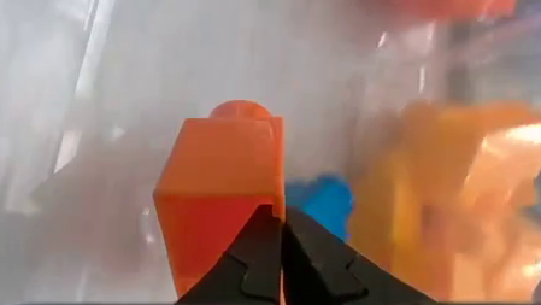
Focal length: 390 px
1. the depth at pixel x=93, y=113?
14.2 cm
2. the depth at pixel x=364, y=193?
24.2 cm
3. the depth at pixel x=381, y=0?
29.1 cm
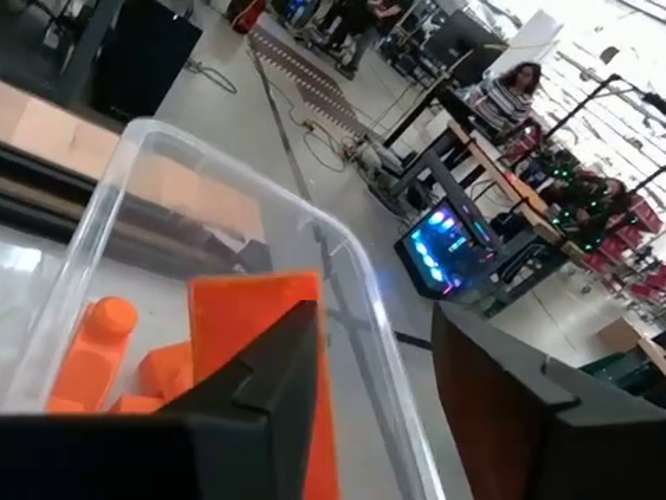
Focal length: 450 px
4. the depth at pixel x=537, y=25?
365.4 cm
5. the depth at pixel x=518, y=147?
319.8 cm
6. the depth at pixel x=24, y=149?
40.3 cm
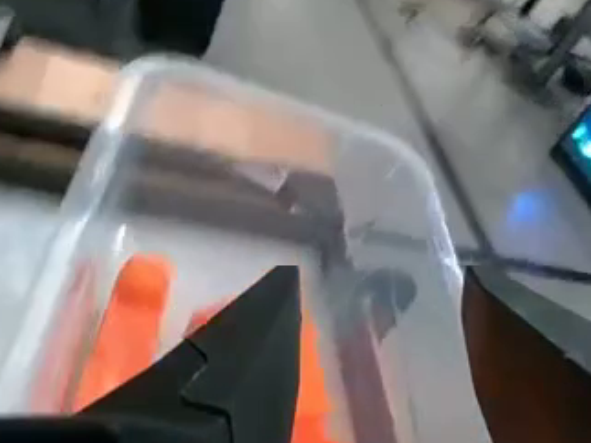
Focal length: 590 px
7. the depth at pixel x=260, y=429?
7.4 cm
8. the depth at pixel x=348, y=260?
46.4 cm
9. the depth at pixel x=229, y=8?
265.6 cm
